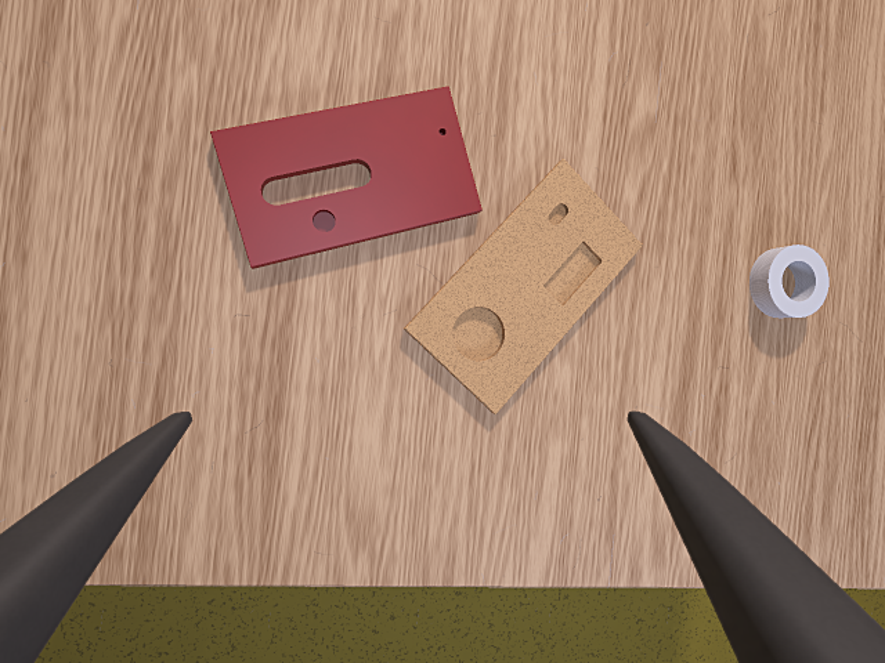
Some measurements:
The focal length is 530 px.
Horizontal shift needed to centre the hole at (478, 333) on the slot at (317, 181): 0.148 m
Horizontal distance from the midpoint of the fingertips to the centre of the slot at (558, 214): 0.178 m
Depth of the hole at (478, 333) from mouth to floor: 0.006 m
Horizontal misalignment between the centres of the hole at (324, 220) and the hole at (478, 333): 0.129 m
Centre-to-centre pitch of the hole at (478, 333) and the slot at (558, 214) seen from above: 0.105 m
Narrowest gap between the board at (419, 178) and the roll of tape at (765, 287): 0.231 m
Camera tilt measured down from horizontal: 77 degrees
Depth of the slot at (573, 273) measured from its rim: 0.004 m
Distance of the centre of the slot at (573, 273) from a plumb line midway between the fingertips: 0.169 m
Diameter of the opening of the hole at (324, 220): 0.015 m
